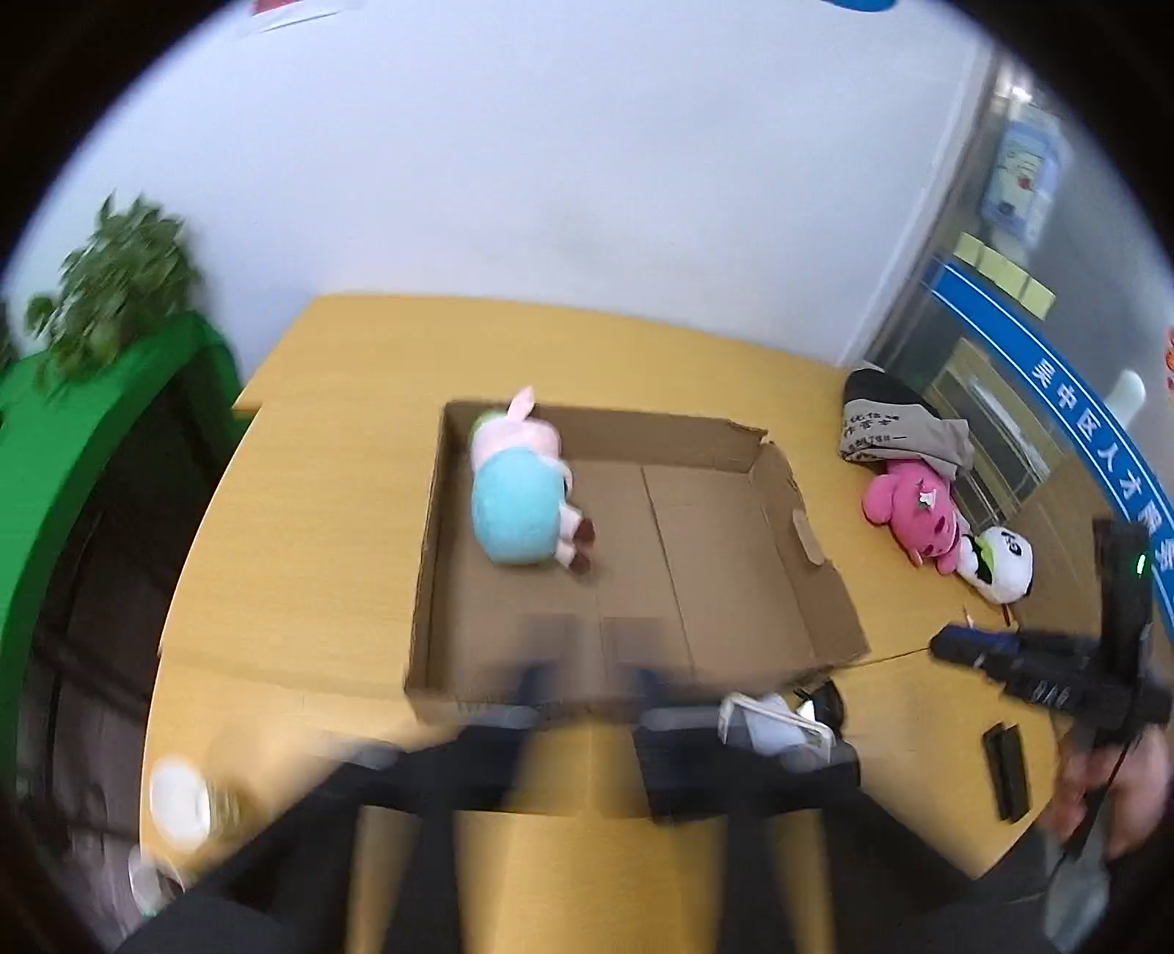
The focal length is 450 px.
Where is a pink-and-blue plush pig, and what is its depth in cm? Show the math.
Location: (518, 498)
Opposite edges: (470, 498), (571, 471)
Apparent span = sqrt((571 - 470)^2 + (498 - 471)^2) = 105 px
True span: about 10.6 cm
Distance from the camera = focal length * true span / apparent span = 450 * 10.6 / 105 = 45.4 cm
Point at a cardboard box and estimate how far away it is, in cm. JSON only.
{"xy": [821, 580], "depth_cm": 47.7}
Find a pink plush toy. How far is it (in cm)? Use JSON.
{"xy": [913, 510], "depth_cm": 59.3}
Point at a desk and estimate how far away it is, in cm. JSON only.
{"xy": [352, 410], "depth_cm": 57.7}
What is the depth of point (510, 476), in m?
0.424
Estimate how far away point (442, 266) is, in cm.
79.7
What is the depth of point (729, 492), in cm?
61.9
